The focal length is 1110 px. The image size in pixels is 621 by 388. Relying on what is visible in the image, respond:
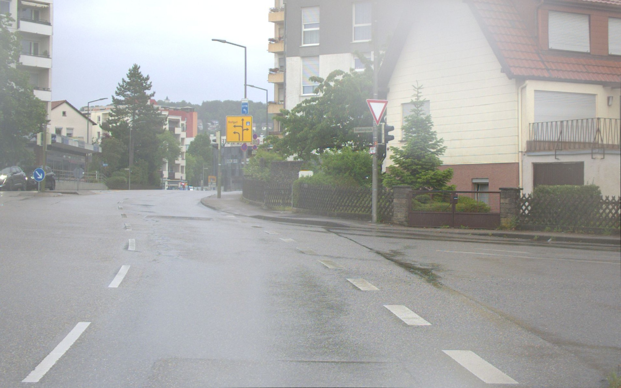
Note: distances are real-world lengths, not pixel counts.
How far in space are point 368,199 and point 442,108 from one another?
17.9ft

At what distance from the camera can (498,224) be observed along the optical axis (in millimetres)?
29305

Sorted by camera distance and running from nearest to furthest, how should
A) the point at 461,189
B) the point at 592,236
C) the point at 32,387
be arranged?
the point at 32,387 < the point at 592,236 < the point at 461,189

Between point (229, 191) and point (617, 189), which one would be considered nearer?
point (617, 189)

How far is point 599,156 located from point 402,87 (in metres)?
10.1

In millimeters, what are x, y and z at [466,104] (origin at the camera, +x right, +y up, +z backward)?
(5048, 2713, -35292)

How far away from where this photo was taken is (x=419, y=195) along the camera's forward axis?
31.1m

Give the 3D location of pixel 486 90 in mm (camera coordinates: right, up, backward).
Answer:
(5527, 3086, -34357)

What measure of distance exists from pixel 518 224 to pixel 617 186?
3.27 metres

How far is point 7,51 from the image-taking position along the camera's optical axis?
71.7 m

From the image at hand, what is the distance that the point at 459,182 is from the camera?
35536 mm

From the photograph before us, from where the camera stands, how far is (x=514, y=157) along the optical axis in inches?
1303

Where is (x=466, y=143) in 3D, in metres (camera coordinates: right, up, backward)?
(5.04, 1.47, -35.27)

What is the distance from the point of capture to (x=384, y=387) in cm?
791

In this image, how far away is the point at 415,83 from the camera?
37871 millimetres

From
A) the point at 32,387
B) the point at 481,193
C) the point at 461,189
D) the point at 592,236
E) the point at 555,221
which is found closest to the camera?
the point at 32,387

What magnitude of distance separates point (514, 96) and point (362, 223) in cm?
644

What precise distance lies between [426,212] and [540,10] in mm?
7878

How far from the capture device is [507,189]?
33.4 metres

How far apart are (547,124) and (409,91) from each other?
6.80 meters

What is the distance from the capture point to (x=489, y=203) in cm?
3186

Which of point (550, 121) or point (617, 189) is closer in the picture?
point (617, 189)

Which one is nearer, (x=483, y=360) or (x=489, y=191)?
(x=483, y=360)
